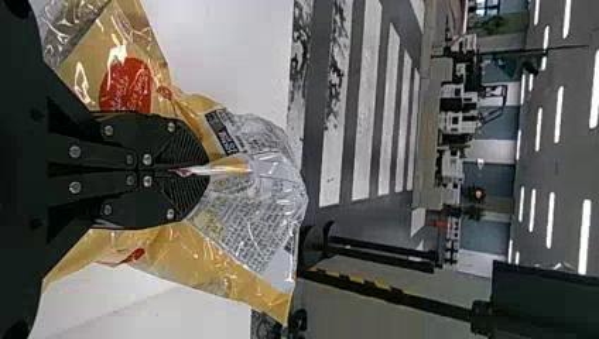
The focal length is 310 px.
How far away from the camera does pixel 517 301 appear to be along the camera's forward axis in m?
1.132

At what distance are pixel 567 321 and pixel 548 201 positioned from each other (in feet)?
24.931

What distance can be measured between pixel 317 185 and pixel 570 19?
7.580 meters

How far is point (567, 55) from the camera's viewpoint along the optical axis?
657.2cm

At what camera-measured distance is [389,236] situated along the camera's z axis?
4628mm

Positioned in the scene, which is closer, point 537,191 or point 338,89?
point 338,89

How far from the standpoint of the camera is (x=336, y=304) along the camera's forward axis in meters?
2.191

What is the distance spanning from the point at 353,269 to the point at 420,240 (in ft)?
18.456

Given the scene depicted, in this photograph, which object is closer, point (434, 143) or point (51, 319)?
point (51, 319)

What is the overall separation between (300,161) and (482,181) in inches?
495.96

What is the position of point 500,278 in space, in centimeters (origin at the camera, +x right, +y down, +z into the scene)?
(77.0, 43.5, 119.3)

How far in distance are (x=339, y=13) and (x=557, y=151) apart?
6.726m

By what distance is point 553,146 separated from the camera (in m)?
7.025

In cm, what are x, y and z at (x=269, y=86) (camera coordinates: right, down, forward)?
(-6.2, -14.3, 54.0)

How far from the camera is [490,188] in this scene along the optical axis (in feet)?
40.364

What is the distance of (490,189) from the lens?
1231.4 cm

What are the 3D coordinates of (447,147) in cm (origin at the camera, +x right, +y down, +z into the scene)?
(388.4, -56.0, 832.2)

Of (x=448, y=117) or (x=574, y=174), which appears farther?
(x=448, y=117)

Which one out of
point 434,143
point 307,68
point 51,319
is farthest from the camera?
point 434,143

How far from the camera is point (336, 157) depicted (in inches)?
106.70

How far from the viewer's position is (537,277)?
1.144 metres

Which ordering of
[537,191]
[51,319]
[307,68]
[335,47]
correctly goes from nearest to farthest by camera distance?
[51,319]
[307,68]
[335,47]
[537,191]

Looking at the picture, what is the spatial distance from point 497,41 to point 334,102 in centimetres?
1207.3
